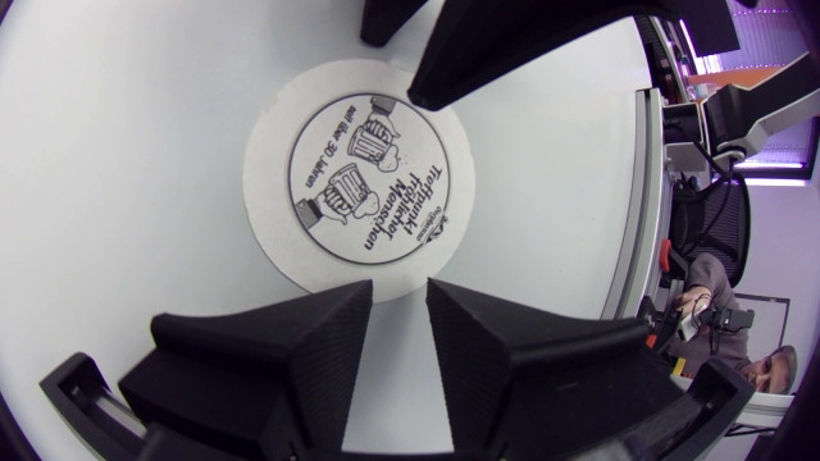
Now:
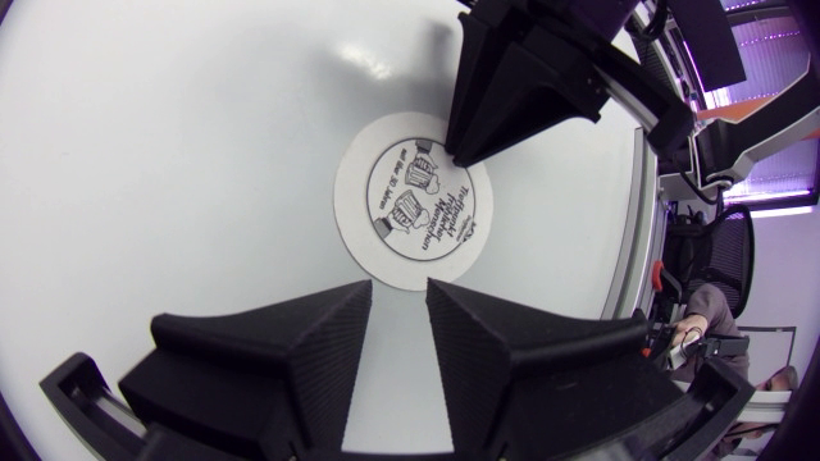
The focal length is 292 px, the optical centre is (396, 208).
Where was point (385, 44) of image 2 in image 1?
out of view
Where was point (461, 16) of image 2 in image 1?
out of view
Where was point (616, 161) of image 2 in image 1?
[620, 126]
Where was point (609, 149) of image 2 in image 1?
[611, 111]
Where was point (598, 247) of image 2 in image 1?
[604, 226]
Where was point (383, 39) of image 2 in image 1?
out of view
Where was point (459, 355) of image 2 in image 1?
on the gripper
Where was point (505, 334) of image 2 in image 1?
on the gripper
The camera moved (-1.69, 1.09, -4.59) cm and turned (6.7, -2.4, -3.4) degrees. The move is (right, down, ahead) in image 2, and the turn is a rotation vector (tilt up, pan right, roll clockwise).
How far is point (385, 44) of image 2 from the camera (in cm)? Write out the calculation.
Match in image 1: out of view, so can't triangulate
Estimated depth ≈ 16.2 cm
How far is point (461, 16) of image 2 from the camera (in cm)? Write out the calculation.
Match in image 1: out of view, so can't triangulate
Estimated depth ≈ 12.9 cm
